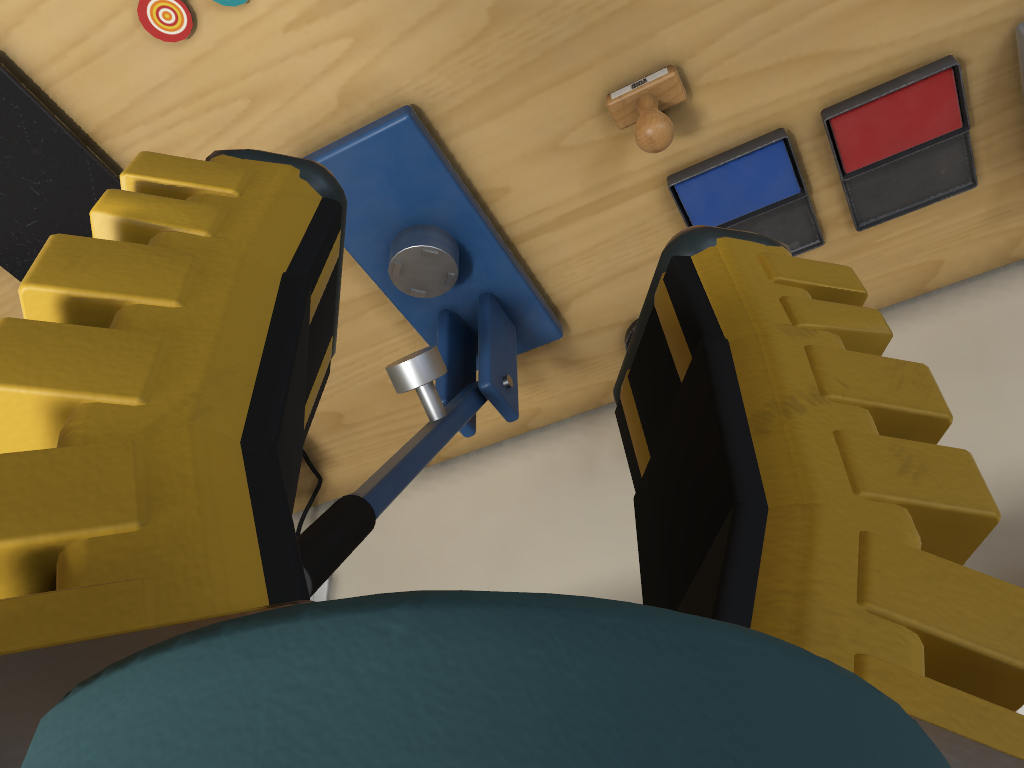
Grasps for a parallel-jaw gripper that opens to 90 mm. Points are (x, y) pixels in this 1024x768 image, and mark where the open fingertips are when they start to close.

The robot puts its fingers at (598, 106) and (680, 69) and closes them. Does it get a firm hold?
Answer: No

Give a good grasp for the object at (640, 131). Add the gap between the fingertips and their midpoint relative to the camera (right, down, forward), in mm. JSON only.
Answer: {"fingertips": [[614, 143], [688, 94]], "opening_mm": 70, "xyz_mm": [111, -212, 720]}

